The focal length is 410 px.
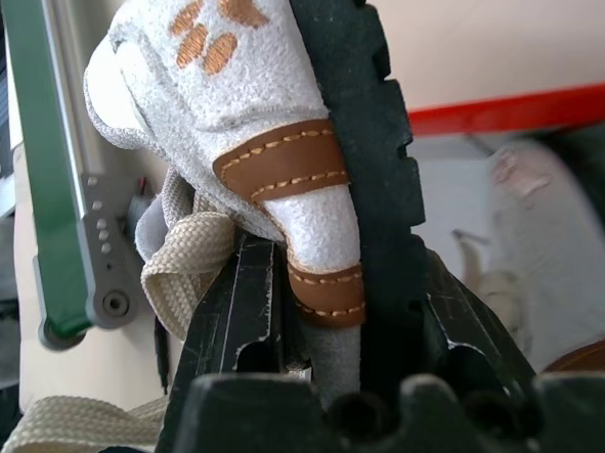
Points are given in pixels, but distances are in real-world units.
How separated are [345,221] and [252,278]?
20 millimetres

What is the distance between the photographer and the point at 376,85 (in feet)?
0.217

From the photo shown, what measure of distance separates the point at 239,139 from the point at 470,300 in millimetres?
48

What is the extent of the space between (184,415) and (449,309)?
0.045m

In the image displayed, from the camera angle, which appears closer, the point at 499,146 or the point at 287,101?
the point at 287,101

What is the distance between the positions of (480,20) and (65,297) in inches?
13.34

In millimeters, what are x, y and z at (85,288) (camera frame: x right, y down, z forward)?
(-162, 46, 300)

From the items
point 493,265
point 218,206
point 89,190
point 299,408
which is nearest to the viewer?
point 299,408

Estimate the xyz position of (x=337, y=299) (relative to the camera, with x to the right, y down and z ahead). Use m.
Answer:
(0.006, 0.012, 0.067)

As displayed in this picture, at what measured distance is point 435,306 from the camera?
0.069 meters

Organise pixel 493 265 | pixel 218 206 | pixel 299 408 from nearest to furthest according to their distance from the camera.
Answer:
1. pixel 299 408
2. pixel 218 206
3. pixel 493 265

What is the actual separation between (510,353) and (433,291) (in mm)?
15

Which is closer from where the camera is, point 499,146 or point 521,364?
point 521,364

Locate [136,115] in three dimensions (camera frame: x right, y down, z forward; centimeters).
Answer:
(-3.1, -2.1, 7.4)

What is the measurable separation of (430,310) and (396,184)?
0.072 ft

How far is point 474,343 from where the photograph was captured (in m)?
0.063

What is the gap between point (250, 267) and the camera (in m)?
0.075

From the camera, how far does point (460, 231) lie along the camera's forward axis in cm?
19.3

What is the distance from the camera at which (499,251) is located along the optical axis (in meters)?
0.176

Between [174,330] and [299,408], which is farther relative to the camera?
[174,330]

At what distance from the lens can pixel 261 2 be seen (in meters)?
0.063

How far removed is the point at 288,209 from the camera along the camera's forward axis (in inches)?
2.56

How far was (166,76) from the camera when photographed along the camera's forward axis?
0.067 meters
